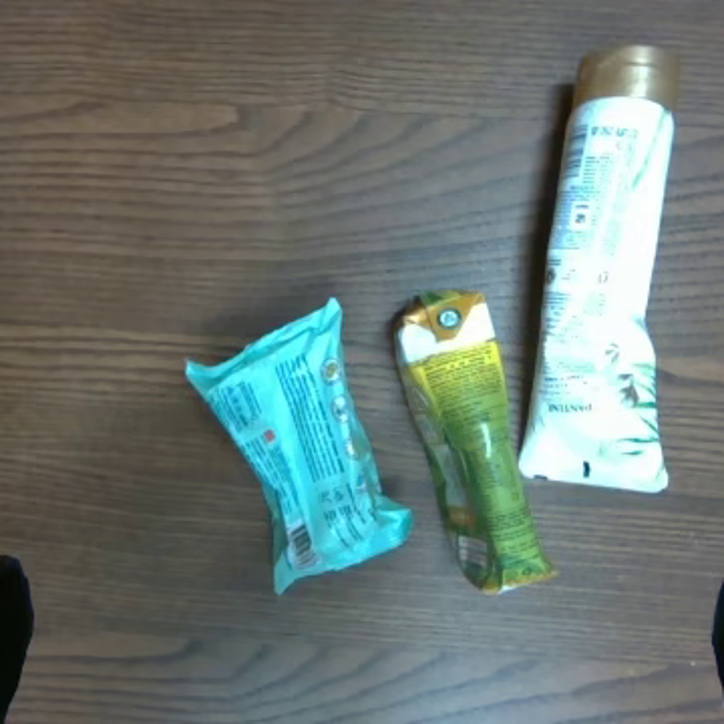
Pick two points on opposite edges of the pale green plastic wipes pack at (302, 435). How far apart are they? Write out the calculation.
True size ~ 11.9 cm
Edges: (262, 339), (355, 562)
Size in pixels = sqrt((355 - 262)**2 + (562 - 339)**2) = 242 px
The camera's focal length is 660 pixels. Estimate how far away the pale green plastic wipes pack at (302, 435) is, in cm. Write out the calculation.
Distance from the camera = focal length * true size / size in pixels = 660 * 11.9 / 242 = 32.5 cm
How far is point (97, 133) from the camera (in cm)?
35.0
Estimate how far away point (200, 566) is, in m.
0.349
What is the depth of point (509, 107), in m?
0.346
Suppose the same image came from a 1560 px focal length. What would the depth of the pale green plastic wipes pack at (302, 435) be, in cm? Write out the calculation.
Distance from the camera = focal length * true size / size in pixels = 1560 * 11.9 / 242 = 76.7 cm
